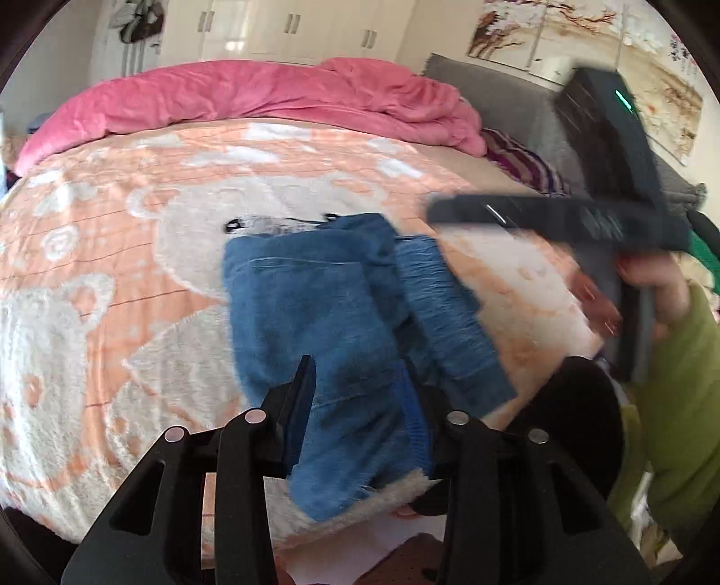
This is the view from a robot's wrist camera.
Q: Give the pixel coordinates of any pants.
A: column 323, row 315
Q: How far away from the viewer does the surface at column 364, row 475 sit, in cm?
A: 11.5 cm
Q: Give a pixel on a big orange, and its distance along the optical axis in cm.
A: not in this picture
